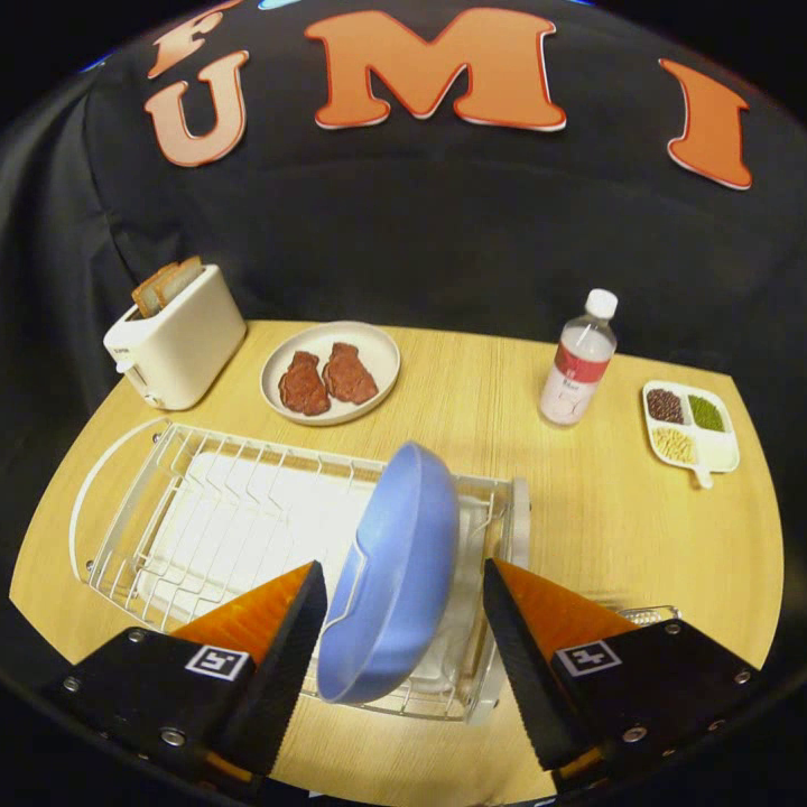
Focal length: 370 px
[request] Laying a cloth over one half of the frame, right or left, which half leaves the white cap seen at (602, 300) uncovered?
[reply] left
[request] If every pixel's y is replaced by the image height minus y, which side of the white toaster seen at (169, 349) does the white cap seen at (602, 300) land on, left or right?
[reply] right
